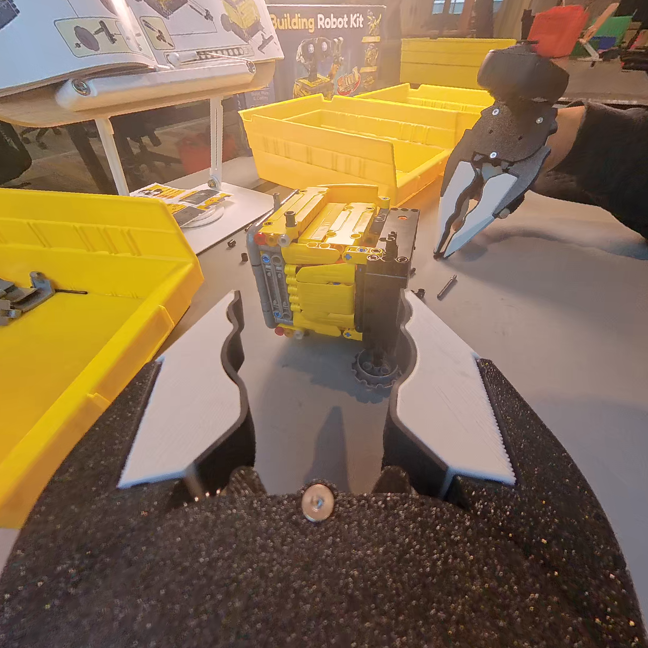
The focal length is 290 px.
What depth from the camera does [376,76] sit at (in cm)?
63.8

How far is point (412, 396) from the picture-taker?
0.078 metres

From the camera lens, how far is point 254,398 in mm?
223

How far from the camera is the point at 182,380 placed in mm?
83

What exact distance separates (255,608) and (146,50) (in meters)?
0.397

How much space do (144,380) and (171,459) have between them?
0.100 ft

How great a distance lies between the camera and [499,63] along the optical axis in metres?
0.223

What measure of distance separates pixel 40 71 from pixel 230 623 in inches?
13.83

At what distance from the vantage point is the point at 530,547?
0.164 ft

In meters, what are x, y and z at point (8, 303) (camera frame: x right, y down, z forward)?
(-0.293, -0.019, 0.271)

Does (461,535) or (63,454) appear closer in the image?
(461,535)

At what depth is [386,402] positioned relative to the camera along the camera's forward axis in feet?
0.719

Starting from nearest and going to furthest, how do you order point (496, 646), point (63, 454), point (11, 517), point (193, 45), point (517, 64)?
1. point (496, 646)
2. point (11, 517)
3. point (63, 454)
4. point (517, 64)
5. point (193, 45)

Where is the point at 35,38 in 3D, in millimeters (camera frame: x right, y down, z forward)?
(-211, -210, 211)

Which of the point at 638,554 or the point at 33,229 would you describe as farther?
the point at 33,229

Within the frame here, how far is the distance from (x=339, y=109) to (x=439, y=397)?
25.68 inches

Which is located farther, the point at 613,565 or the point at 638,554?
the point at 638,554

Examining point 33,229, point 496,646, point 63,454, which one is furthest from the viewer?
point 33,229

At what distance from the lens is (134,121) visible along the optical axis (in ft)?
5.879

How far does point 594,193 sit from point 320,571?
44.3 centimetres

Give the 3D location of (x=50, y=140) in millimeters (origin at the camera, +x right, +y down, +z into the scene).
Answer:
(-2774, -1876, 2939)

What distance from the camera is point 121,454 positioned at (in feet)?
0.211

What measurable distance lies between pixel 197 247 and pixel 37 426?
258 millimetres
